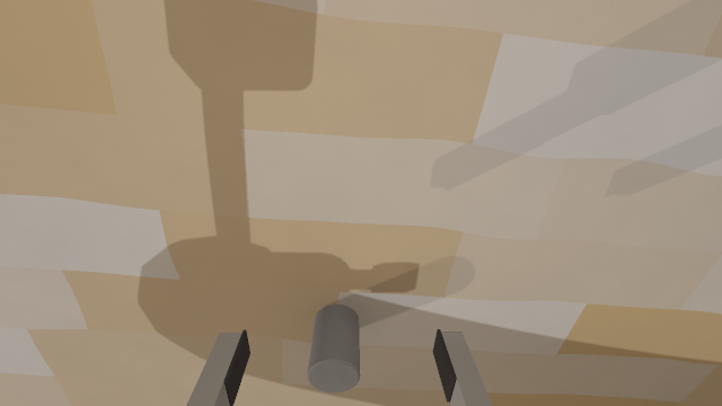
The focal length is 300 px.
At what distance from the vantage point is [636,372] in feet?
0.720

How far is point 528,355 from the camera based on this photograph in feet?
0.683

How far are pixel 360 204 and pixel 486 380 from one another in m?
0.171

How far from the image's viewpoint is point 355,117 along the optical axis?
0.433ft

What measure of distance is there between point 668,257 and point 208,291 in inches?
10.34

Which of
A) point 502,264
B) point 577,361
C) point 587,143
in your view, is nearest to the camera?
point 587,143

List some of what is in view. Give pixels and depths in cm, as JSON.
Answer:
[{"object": "cylinder", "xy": [335, 350], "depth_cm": 15.3}]

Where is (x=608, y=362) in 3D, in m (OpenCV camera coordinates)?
(0.174, 0.112, 0.213)

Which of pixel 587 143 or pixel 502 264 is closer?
pixel 587 143

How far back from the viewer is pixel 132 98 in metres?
0.126

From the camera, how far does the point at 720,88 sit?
0.130m

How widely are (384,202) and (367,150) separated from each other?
1.11 inches

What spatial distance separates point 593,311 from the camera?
190mm

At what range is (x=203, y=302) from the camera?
0.587ft

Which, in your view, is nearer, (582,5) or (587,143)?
(582,5)

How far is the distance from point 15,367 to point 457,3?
0.334m

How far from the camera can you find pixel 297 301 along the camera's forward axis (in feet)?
0.591

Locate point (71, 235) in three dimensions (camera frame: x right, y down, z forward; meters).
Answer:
(-0.148, 0.016, 0.156)
